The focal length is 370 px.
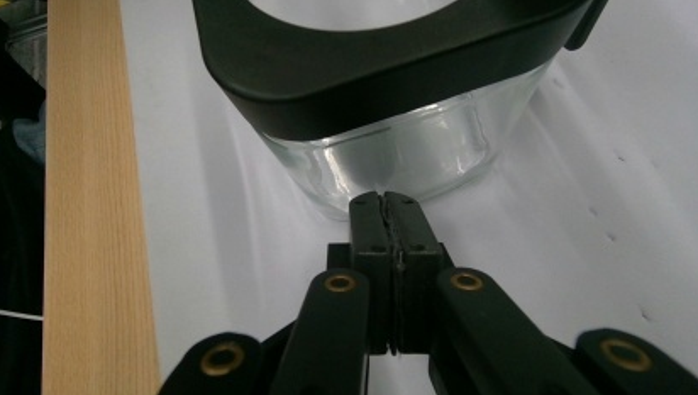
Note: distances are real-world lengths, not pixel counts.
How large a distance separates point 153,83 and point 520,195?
0.169 m

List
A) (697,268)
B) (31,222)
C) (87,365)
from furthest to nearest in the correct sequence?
(31,222) → (87,365) → (697,268)

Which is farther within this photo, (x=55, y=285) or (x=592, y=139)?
(x=55, y=285)

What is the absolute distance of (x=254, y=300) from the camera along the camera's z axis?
136mm

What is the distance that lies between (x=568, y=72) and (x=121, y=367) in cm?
21.2

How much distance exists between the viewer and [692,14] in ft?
0.481

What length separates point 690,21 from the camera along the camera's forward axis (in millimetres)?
146

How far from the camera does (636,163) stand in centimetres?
13.2

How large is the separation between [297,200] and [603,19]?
0.482 ft

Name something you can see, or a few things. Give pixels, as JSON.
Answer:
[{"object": "jar", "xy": [388, 155]}]

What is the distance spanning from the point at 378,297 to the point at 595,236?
93 mm

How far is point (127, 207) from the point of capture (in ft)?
0.525

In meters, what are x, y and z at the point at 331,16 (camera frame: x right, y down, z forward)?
(-0.008, -0.085, 0.173)

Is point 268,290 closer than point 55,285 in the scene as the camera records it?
Yes

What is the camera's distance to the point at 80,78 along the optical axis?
0.190 meters

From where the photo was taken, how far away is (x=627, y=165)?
132mm

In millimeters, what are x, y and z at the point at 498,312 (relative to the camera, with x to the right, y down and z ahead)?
(25, 19, 61)

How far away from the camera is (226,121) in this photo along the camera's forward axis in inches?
6.36
